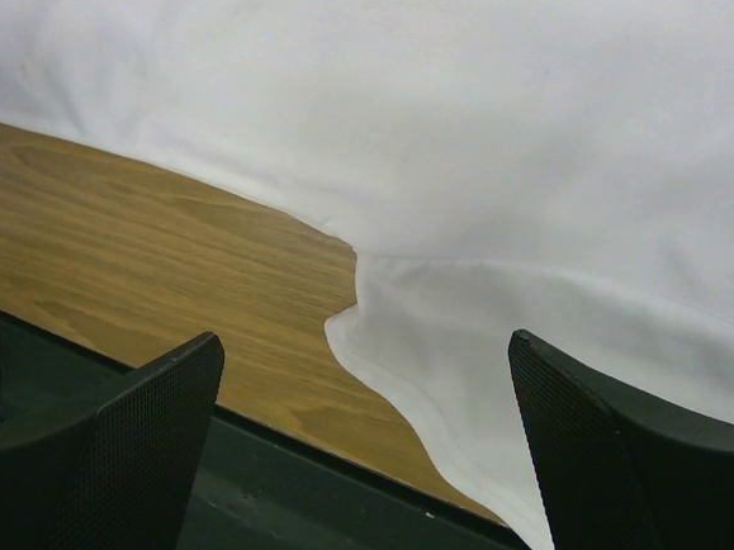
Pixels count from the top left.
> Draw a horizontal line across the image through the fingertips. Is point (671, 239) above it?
Yes.
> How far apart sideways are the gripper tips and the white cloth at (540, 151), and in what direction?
Roughly 6.5 centimeters right.
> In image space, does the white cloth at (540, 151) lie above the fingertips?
Yes.
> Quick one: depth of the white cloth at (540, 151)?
I'd estimate 18.4 centimeters.
